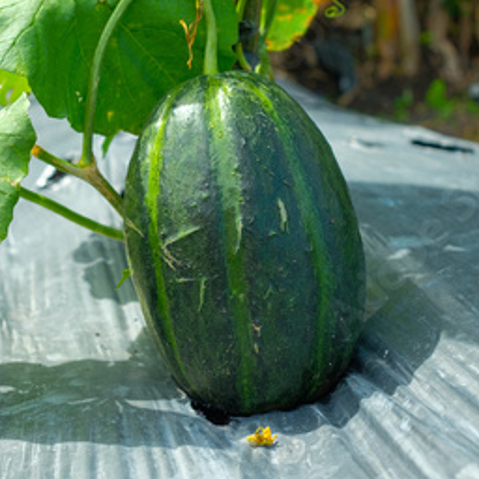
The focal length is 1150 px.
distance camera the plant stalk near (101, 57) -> In this image, the depth of the plant stalk near (101, 57) is roughly 0.678 m.
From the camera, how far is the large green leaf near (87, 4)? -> By my estimate, the large green leaf near (87, 4) is 0.687 m from the camera.
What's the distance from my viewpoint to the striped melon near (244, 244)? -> The distance between the camera and the striped melon near (244, 244) comes out to 0.627 m.
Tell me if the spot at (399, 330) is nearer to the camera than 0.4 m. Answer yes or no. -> No.
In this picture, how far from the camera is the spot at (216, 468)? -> The camera depth at the spot at (216, 468) is 0.595 m.
